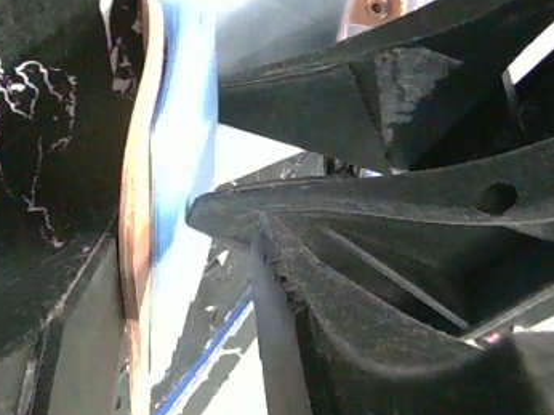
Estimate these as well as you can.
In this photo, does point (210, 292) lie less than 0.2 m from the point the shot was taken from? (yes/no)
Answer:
No.
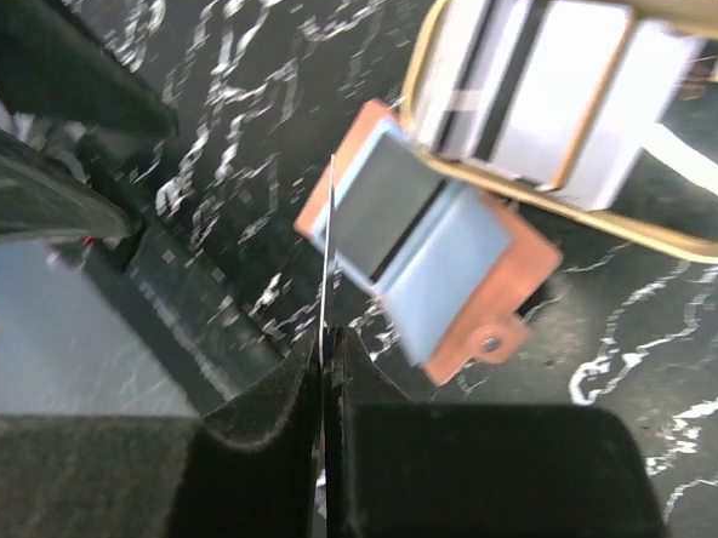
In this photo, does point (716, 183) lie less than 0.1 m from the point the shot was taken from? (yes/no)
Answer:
No.
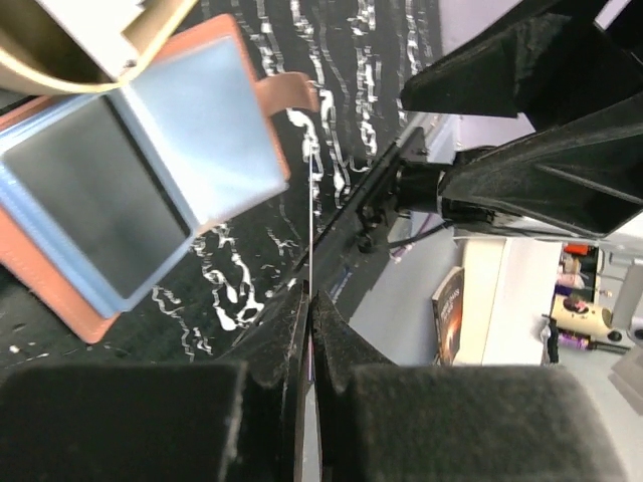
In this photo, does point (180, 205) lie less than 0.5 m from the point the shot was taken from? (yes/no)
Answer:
Yes.
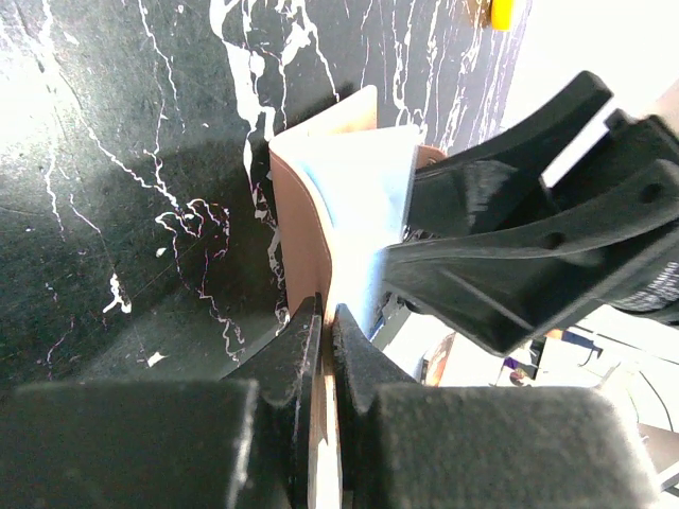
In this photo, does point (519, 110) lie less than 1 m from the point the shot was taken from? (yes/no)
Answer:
Yes.
